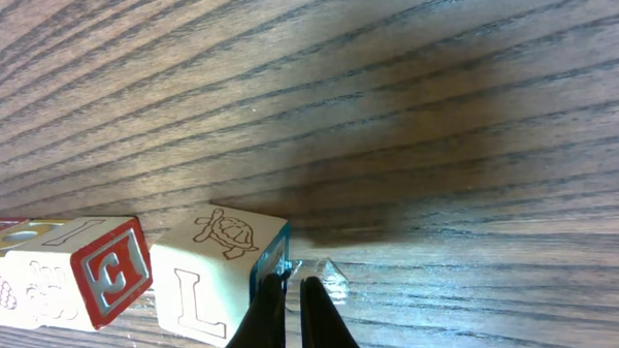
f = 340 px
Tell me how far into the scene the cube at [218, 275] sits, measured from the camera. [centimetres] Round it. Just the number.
8
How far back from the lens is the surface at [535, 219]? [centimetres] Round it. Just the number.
9
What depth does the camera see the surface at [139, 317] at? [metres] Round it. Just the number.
0.15
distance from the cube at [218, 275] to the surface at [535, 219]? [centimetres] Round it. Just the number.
8
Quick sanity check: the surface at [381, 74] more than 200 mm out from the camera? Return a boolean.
False
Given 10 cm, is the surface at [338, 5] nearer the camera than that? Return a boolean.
True
